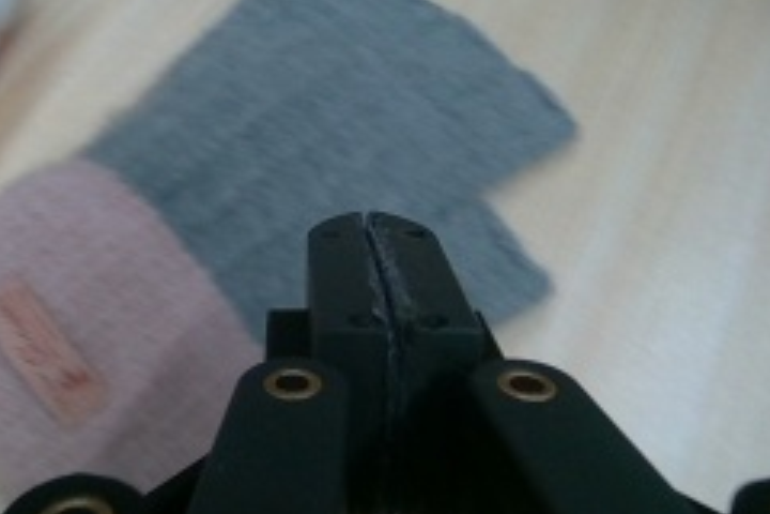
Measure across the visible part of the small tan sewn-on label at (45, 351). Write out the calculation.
True span ≈ 1.1 cm
Opposite edges: (20, 371), (64, 338)
Span in pixels = √((64 − 20)² + (371 − 338)²) = 55 px
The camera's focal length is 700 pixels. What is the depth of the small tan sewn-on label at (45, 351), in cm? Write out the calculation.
Distance from the camera = focal length × true span ÷ span in pixels = 700 × 1.1 ÷ 55 = 14.0 cm
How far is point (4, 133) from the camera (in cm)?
17.4
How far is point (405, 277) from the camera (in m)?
0.089
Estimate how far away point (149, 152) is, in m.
0.173
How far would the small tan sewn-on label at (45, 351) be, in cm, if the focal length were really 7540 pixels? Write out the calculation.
Distance from the camera = focal length × true span ÷ span in pixels = 7540 × 1.1 ÷ 55 = 150.8 cm
